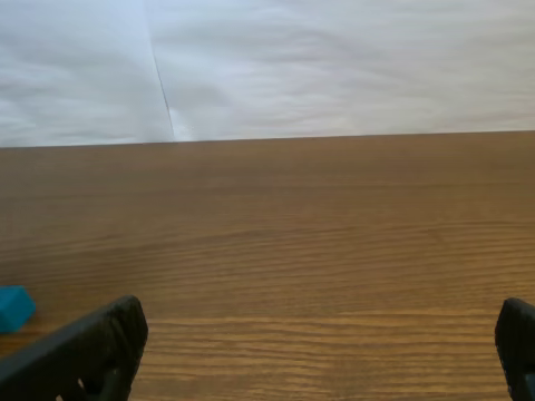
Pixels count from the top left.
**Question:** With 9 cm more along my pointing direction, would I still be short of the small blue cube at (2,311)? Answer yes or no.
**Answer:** yes

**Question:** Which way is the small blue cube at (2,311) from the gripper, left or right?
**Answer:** left

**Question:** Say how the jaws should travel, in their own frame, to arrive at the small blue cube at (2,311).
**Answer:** left 26.3 cm, down 14.5 cm, forward 14.2 cm

